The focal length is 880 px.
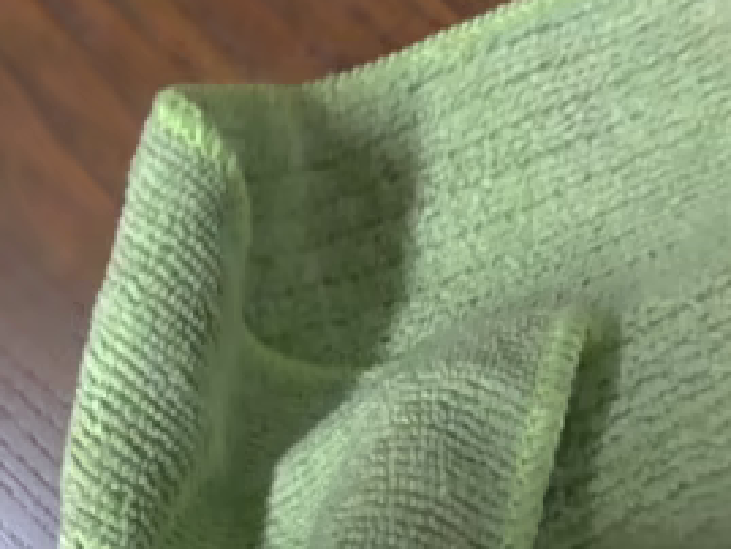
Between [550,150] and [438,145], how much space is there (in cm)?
2.1

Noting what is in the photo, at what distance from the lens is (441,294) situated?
6.52 inches

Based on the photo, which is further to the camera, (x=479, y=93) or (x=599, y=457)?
(x=479, y=93)

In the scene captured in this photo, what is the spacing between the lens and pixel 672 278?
0.536ft

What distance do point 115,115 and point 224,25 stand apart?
1.11 inches

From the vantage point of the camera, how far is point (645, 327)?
160 millimetres

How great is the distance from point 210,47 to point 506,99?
0.195ft

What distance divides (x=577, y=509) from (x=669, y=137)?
0.07m

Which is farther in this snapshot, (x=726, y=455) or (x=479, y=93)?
(x=479, y=93)

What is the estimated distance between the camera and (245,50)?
0.586 feet

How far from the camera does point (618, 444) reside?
154 mm

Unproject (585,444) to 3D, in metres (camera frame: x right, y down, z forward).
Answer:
(0.038, 0.030, 0.154)

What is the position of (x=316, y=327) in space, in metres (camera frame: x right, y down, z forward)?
(-0.009, 0.010, 0.162)

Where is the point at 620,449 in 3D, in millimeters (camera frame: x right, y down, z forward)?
(44, 31, 154)

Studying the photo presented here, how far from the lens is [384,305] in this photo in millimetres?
166

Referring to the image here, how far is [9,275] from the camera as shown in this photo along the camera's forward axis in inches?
6.70

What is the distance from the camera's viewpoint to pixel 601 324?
0.16 meters

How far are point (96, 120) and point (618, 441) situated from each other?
0.12 m

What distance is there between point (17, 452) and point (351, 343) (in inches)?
2.64

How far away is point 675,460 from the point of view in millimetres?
153
